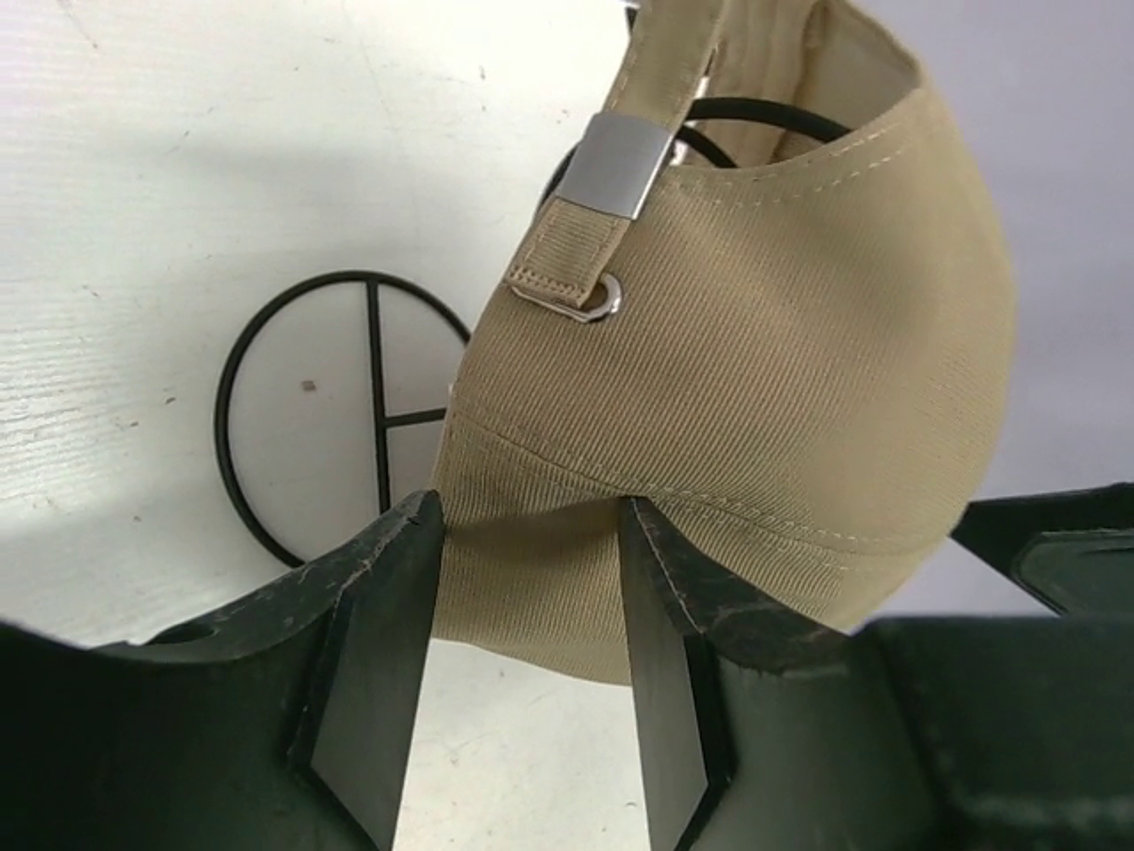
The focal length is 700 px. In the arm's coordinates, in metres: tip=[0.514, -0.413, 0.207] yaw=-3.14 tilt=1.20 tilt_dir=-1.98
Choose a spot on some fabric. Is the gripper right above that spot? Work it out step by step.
Fabric: at (792, 382)
Where the gripper would land: (528, 510)
Offset right in the picture ≈ 0.025 m
Offset up in the picture ≈ 0.025 m
Picture right, in the arm's axes = (cos(yaw), sin(yaw)) = (cos(-3.14), sin(-3.14)) = (-1.000, -0.002)
Picture up, in the arm's axes = (-sin(yaw), cos(yaw)) = (0.002, -1.000)
Move = offset right × picture right + offset up × picture up = 0.025 × (-1.000, -0.002) + 0.025 × (0.002, -1.000) = (-0.025, -0.025) m
Target = tip + move = (0.514, -0.413) + (-0.025, -0.025) = (0.489, -0.438) m
Distance to move = √((-0.025)² + (-0.025)²) = 0.035 m
Lined up (within 0.02 m)? 0.035 ≥ 0.02, so no
